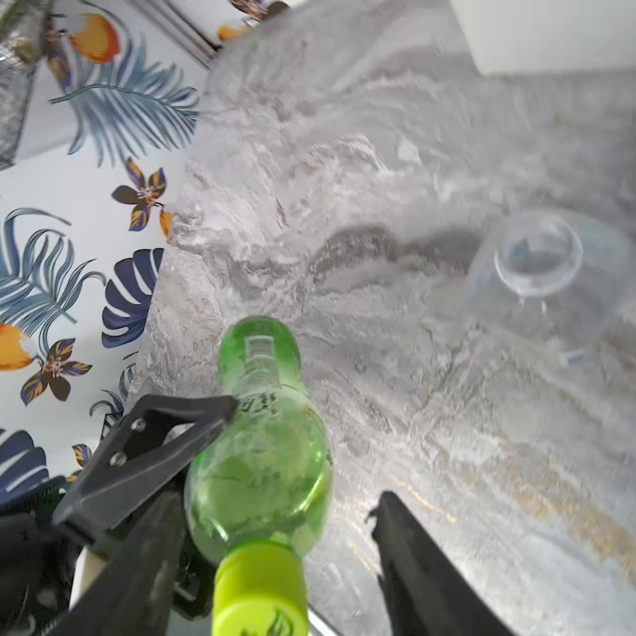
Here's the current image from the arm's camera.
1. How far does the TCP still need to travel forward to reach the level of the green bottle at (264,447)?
4.7cm
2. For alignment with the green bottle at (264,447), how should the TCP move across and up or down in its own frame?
left 0.7cm, down 2.5cm
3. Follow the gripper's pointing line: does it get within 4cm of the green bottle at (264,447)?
yes
